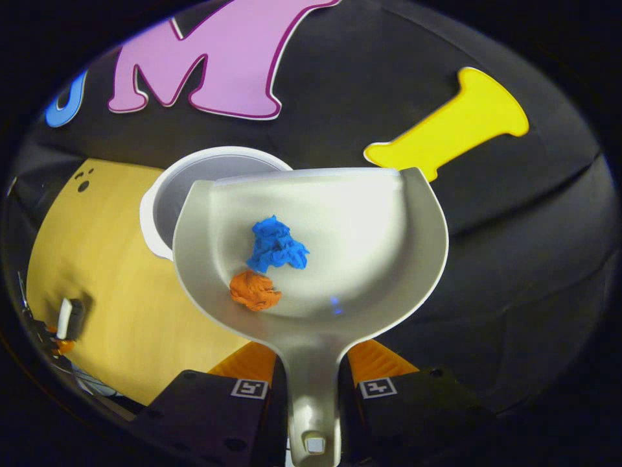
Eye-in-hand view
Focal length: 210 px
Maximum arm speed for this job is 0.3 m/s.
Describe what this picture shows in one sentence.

A gripper holds a pale dustpan with a blue and an orange crumpled piece in it, above a white bowl, a tan board and large colourful letter shapes on a black cloth.

depth of the blue paper ball @ (276, 246)
Give it in centimeters.

15.4 cm

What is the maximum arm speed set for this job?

The maximum arm speed is 0.3 m/s.

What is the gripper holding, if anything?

A dustpan's handle

Please tell me the depth of the pale dustpan @ (348, 213) as seen from the camera. Give it in centimeters.

16.9 cm

Which is the more distant of the orange paper ball @ (254, 290) and the point at (214, 208)?

The point at (214, 208)

Work out how far the pale dustpan @ (348, 213) is from the orange paper ball @ (254, 290). Give it in centimeters.

10.2 cm

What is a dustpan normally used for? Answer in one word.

Cleaning

